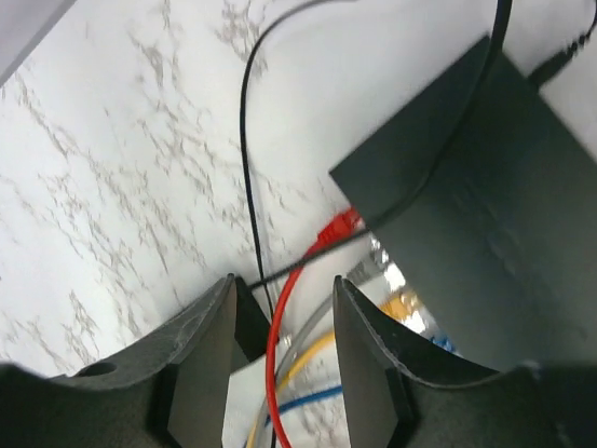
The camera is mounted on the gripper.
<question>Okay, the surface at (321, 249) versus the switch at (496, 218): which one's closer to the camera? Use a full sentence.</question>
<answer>In the comparison between the surface at (321, 249) and the switch at (496, 218), the closer to the camera is the switch at (496, 218).</answer>
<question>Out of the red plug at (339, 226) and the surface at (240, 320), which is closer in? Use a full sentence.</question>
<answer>Measured from the camera, the closer of the red plug at (339, 226) and the surface at (240, 320) is the red plug at (339, 226).</answer>
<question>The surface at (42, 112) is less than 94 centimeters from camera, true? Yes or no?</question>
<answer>yes</answer>
